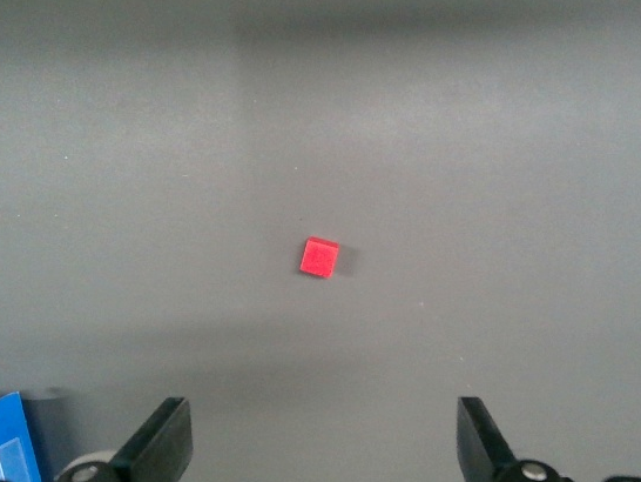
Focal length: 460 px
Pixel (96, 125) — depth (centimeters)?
54.3 cm.
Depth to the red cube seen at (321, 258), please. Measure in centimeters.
Close to 53.2 cm.
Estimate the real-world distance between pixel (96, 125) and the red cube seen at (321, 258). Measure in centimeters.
About 30.3 cm apart.
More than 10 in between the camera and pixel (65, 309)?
Yes.
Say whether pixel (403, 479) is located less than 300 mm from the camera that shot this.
No.
